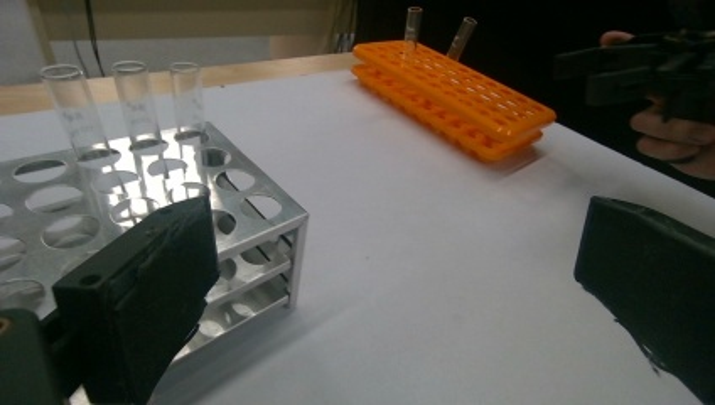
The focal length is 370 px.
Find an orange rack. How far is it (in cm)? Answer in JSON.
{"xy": [488, 118], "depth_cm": 38.1}
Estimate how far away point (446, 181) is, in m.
0.358
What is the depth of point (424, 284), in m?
0.252
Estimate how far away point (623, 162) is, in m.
0.475
